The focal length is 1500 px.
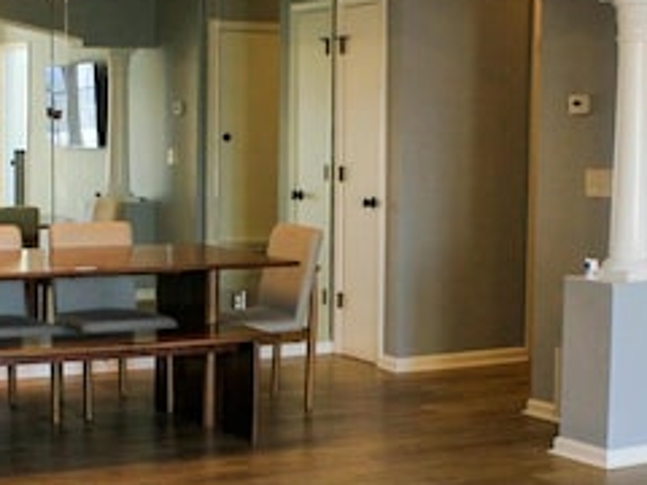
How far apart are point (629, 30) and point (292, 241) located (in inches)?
77.4

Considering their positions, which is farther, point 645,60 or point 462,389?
point 462,389

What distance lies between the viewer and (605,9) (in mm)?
7440

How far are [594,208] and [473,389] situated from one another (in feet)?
4.73

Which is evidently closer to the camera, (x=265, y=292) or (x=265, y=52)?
(x=265, y=292)

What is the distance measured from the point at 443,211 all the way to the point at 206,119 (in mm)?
1551

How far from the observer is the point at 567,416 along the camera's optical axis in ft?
22.0

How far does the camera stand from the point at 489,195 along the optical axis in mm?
9254

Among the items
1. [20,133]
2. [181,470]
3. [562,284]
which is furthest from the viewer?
[20,133]

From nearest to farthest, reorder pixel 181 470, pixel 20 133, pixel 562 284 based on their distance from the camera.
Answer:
pixel 181 470, pixel 562 284, pixel 20 133

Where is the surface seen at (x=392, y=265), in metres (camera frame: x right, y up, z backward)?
(0.41, -0.14, -9.05)

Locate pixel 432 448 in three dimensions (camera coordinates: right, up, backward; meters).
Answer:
(0.50, -0.94, -6.81)

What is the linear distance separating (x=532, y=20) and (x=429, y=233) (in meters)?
1.43

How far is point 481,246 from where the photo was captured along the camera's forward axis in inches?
364

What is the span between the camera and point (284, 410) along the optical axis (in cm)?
768

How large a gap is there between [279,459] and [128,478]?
0.77m

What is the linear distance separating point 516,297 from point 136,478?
3.93m

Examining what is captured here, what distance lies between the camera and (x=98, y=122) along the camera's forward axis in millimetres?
8906

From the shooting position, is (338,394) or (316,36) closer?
(338,394)

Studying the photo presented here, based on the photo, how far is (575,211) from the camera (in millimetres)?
7540

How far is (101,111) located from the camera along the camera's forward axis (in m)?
8.91

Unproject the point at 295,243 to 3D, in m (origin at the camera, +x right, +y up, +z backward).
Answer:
(-0.14, -0.01, -7.52)

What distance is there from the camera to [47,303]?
7.73 m
